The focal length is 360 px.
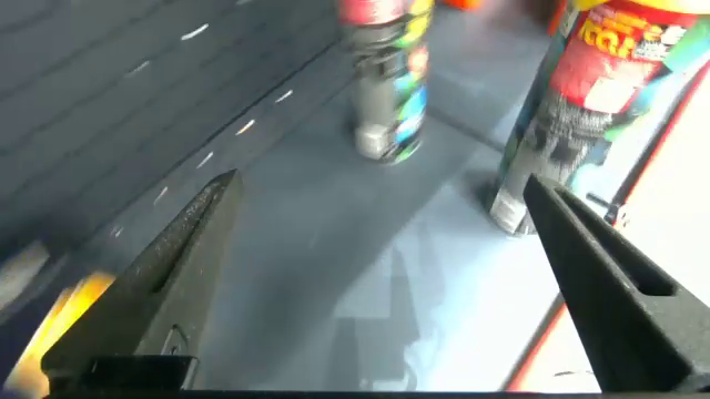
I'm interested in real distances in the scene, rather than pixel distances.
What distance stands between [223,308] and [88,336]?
9.41 inches

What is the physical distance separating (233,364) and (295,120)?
0.236m

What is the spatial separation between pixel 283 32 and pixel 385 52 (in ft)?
0.399

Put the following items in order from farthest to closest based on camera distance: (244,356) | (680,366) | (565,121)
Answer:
(244,356) → (565,121) → (680,366)

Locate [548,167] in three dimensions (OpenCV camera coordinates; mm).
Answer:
(118, -23, 231)

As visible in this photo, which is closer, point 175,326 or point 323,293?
point 175,326

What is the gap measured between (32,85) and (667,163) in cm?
48.0

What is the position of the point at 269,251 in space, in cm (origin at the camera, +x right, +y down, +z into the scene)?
(-7.6, 4.0, 31.6)

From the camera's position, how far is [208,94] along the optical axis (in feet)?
0.979

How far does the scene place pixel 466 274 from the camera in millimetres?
292

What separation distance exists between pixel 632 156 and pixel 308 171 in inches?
11.78

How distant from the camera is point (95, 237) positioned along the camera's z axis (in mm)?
286

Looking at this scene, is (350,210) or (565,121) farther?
(350,210)

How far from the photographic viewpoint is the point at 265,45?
318 mm

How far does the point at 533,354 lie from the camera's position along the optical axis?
0.849 ft

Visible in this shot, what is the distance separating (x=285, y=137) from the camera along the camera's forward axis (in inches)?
15.04

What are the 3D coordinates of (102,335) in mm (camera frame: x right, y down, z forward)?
(-47, 24, 67)

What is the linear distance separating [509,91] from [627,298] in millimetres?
366

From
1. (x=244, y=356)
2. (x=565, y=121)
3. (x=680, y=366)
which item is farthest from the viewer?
(x=244, y=356)

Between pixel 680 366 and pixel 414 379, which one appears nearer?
pixel 680 366

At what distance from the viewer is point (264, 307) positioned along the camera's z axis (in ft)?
0.951

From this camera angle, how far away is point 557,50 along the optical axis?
187 millimetres

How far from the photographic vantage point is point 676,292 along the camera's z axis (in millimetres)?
80
